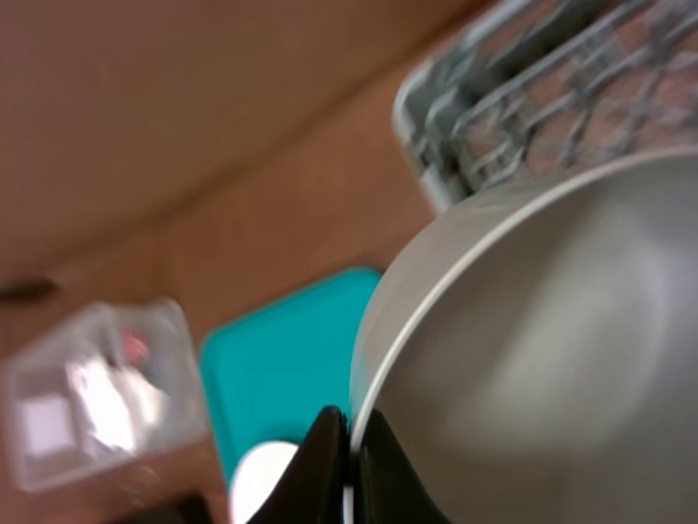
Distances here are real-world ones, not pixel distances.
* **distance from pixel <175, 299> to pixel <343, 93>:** 363 millimetres
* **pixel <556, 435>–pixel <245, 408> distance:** 489 millimetres
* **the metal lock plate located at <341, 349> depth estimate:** Not in this picture
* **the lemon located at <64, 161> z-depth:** Not in the image
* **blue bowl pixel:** Not visible
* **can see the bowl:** 1
